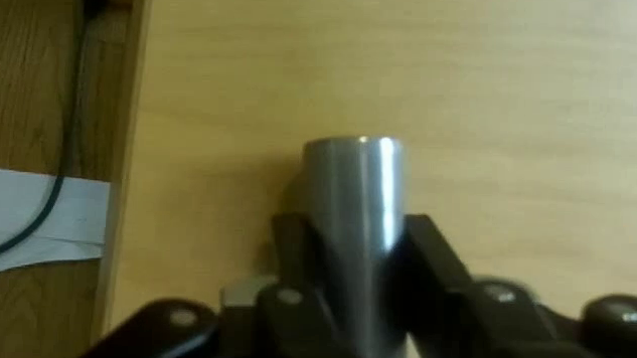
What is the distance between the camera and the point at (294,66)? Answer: 17.9 centimetres
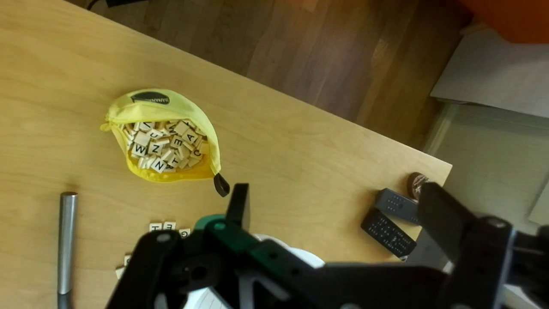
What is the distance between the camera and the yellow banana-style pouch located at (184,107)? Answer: 45.6 centimetres
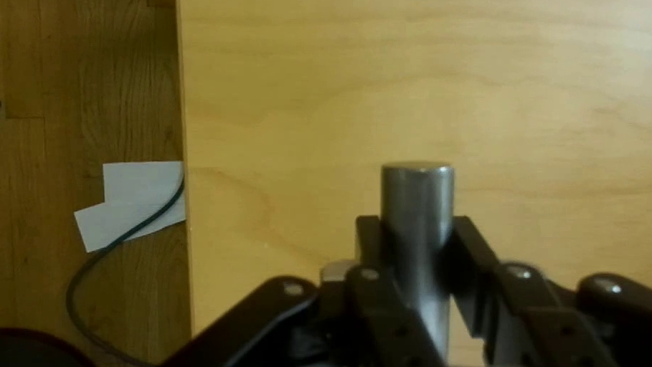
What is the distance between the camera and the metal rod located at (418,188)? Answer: 15.3 centimetres
